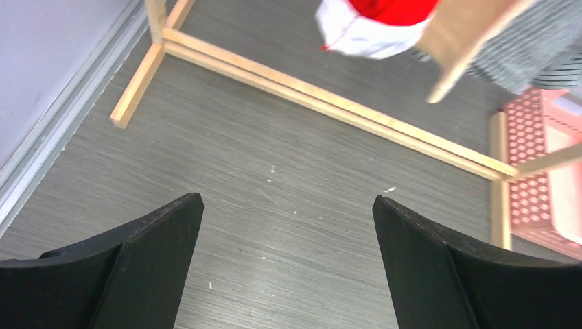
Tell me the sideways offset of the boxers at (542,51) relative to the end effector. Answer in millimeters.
right by 223
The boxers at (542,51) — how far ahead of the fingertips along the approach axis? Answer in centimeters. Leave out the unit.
15.9
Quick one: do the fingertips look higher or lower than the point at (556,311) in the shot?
higher
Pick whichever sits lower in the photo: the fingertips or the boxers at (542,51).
the fingertips
